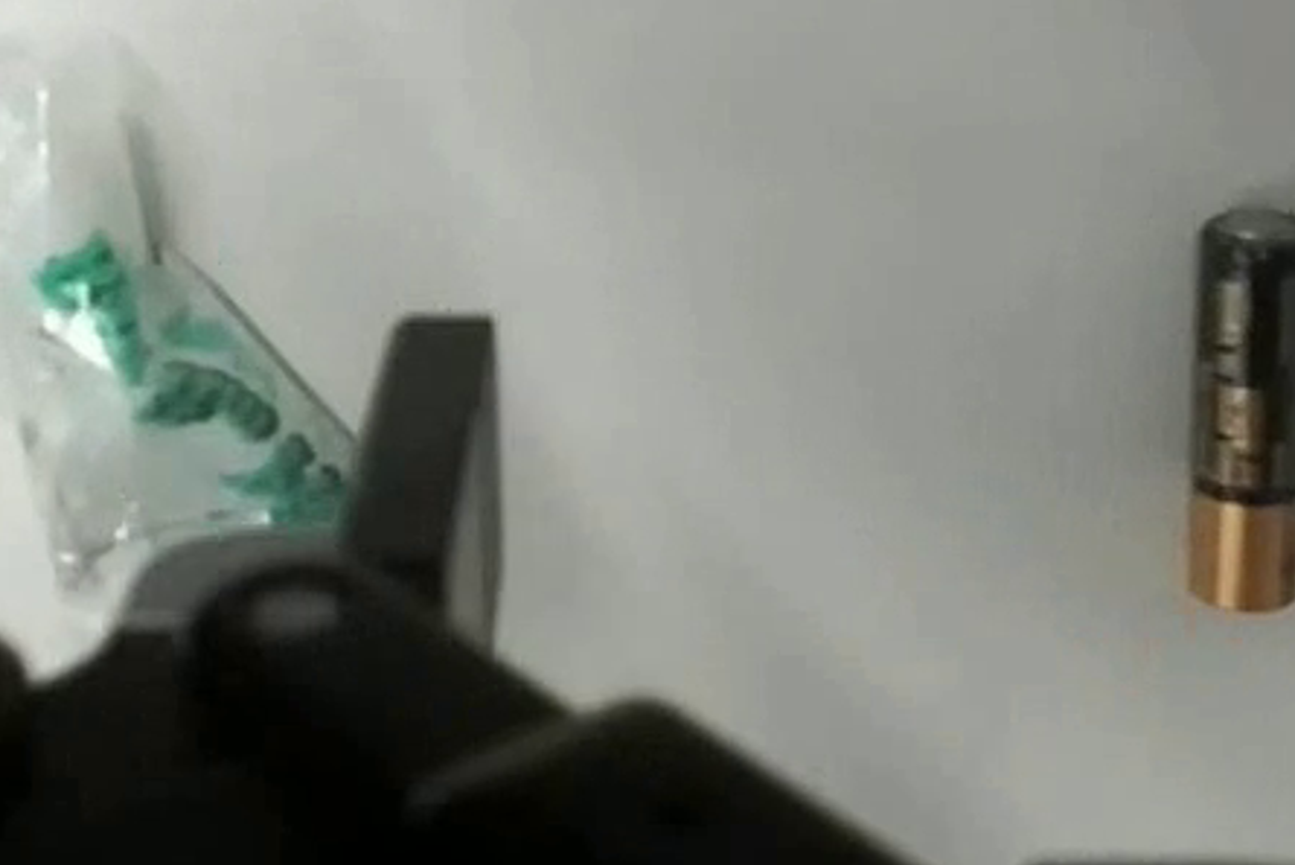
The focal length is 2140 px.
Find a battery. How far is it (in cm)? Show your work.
Pixel: (1258, 240)
Opposite edges: (1241, 610), (1260, 209)
Apparent size = √((1260 - 1241)² + (610 - 209)²) = 401 px
Physical size ≈ 5.1 cm
Depth = focal length · physical size / apparent size = 2140 · 5.1 / 401 = 27.2 cm
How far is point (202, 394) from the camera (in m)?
0.255
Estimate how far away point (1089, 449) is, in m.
0.270
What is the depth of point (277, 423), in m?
0.256
